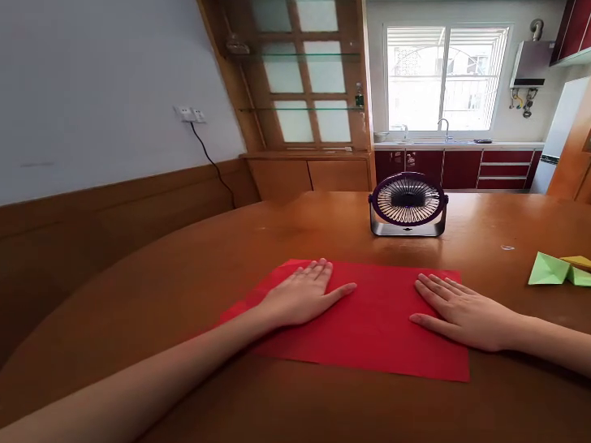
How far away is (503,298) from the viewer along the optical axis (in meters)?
0.28

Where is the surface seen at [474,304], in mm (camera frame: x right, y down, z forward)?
(200, 131, 249)

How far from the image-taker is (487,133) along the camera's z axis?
2765mm

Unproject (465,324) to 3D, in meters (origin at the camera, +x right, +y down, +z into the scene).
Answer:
(0.172, 0.148, 0.229)

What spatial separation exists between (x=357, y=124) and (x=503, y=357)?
6.421 feet

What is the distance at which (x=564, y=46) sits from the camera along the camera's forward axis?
1939 millimetres

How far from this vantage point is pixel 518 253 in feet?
1.21

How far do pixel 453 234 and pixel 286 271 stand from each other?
35.7cm

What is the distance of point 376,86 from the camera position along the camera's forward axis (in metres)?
2.38

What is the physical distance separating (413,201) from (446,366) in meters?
0.39

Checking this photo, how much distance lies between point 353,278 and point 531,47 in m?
3.96

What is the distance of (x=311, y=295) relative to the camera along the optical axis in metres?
0.34

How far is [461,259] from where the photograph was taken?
39.5cm

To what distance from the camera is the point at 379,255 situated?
1.530ft

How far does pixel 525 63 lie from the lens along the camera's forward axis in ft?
7.55

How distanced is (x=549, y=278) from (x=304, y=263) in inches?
15.61

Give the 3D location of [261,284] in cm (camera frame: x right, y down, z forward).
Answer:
(-4.7, 12.9, 44.1)
